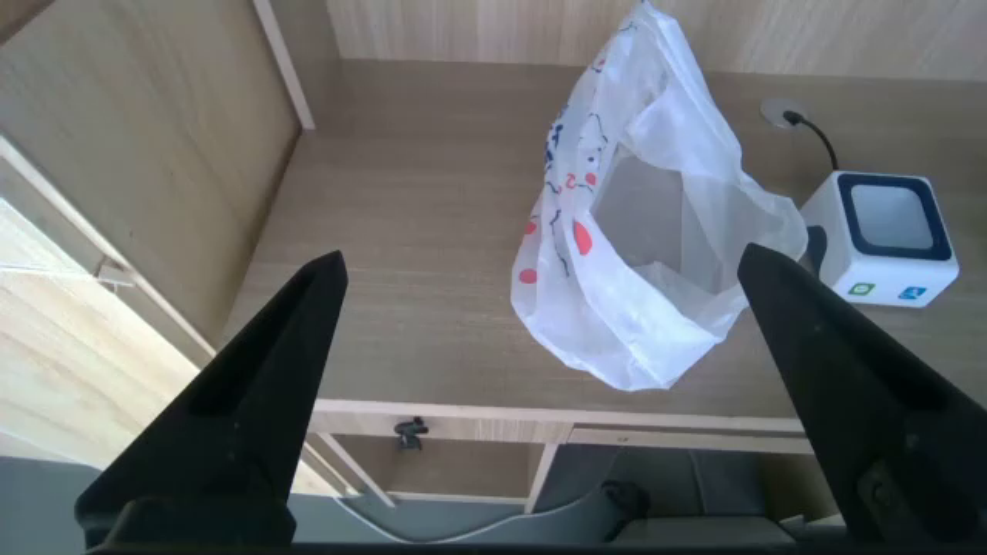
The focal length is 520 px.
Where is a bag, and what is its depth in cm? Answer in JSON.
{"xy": [653, 208], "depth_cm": 52.3}
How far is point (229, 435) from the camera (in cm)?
7.8
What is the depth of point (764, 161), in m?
0.577
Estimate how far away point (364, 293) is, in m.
0.472
